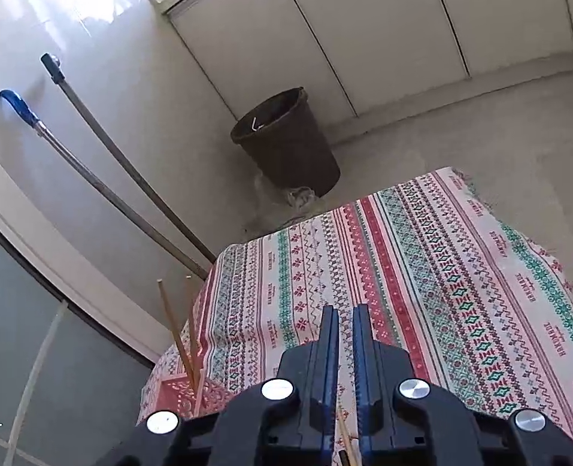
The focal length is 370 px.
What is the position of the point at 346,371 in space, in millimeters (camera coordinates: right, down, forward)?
(64, 156, 389)

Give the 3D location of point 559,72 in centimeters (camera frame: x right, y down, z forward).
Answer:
(89.3, -54.8, 89.9)

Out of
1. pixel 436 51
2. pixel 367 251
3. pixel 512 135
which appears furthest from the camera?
pixel 436 51

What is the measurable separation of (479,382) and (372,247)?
24.2 cm

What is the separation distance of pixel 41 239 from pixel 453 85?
119.7cm

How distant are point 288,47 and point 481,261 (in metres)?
0.963

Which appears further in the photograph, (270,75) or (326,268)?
(270,75)

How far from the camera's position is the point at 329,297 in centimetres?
47.4

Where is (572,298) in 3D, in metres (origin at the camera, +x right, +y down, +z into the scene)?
(0.292, 0.071, 0.294)

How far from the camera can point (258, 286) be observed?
0.572 meters

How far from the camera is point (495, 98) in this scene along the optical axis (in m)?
1.025

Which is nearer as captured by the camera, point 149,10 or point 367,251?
point 367,251

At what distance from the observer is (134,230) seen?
78.6 centimetres

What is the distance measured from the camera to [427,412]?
68 mm

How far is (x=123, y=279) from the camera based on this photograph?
2.378 ft

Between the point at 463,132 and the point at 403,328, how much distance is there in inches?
33.22

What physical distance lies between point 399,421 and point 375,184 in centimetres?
103.4

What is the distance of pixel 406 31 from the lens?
0.958m

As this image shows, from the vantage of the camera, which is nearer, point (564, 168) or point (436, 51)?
point (564, 168)

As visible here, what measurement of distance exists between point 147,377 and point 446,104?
117.1cm

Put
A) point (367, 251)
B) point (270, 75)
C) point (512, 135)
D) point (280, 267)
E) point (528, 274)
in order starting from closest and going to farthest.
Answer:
point (528, 274), point (367, 251), point (280, 267), point (512, 135), point (270, 75)

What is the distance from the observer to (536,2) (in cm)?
75.8

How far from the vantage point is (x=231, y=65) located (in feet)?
3.798
